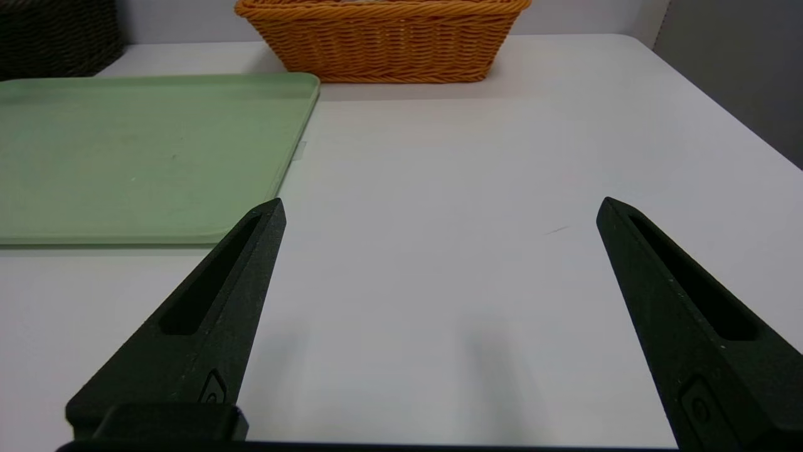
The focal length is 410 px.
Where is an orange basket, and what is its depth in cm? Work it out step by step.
Position in the image: (382, 44)
Opposite edges: (265, 41), (503, 41)
Apparent span = 503 - 265 = 238 px
True span ~ 24.5 cm
Distance from the camera = focal length * true span / apparent span = 410 * 24.5 / 238 = 42.2 cm
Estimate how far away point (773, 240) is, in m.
0.260
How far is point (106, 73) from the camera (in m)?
0.521
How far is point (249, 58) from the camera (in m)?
0.545
